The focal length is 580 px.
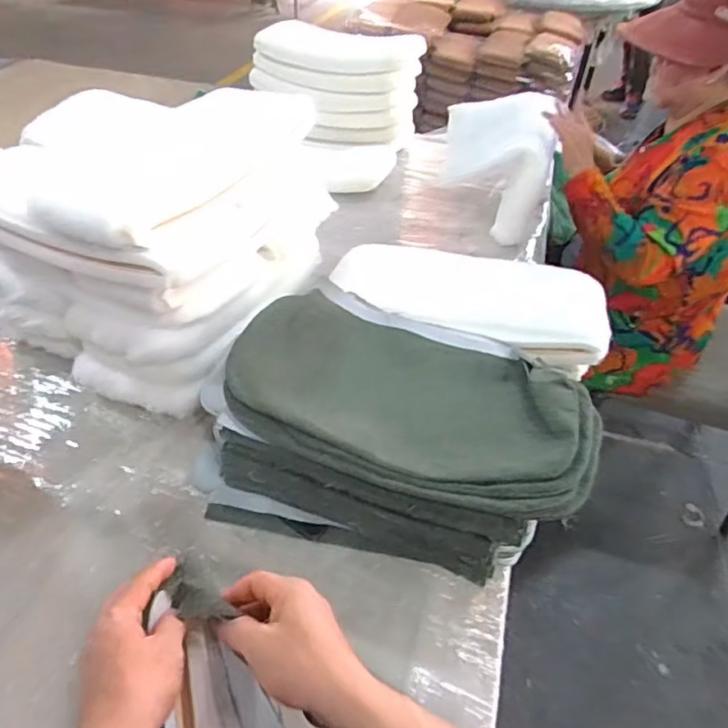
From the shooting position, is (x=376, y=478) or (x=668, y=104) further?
(x=668, y=104)

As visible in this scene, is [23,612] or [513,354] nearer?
[23,612]

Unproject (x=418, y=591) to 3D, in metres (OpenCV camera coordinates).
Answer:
(0.069, 0.291, 0.763)

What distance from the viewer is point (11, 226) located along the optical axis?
2.582 feet

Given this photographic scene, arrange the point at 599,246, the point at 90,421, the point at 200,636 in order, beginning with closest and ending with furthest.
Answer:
the point at 200,636
the point at 90,421
the point at 599,246

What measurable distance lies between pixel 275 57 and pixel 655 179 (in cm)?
103.5

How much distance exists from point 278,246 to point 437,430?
43.5cm

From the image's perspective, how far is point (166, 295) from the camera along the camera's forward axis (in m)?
0.764

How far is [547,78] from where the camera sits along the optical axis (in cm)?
242.9

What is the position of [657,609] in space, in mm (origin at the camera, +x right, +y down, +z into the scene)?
(744, 622, 1547)

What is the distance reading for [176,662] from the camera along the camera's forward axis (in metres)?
0.437

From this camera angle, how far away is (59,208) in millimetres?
700

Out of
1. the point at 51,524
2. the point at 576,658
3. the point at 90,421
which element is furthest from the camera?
the point at 576,658

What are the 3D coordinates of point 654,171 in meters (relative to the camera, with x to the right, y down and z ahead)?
(0.619, -0.412, 1.272)

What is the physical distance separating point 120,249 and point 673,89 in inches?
45.68

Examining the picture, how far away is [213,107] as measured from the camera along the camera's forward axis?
98.4 cm

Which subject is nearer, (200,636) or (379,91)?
(200,636)

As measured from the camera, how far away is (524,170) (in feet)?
4.039

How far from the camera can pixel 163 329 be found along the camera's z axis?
2.797 ft

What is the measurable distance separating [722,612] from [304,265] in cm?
138.2

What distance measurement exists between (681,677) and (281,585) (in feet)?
4.374

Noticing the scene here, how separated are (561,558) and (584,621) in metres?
0.160

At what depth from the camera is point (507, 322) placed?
1.035 metres
